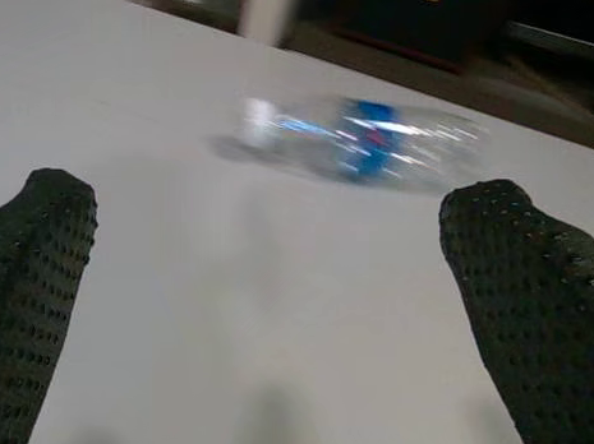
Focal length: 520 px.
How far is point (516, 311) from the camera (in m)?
0.077
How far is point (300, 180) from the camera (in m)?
0.321
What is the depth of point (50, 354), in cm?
8.0
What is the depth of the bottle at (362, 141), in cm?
35.2
